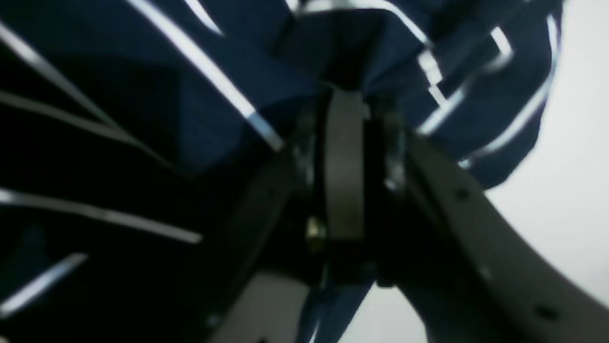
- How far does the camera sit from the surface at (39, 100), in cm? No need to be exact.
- roughly 13 centimetres
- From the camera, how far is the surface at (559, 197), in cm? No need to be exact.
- roughly 19 centimetres
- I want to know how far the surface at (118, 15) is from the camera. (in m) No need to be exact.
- roughly 0.13 metres
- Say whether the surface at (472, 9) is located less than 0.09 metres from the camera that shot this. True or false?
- false
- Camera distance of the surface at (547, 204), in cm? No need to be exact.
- roughly 18 centimetres
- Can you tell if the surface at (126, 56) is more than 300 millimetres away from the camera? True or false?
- false
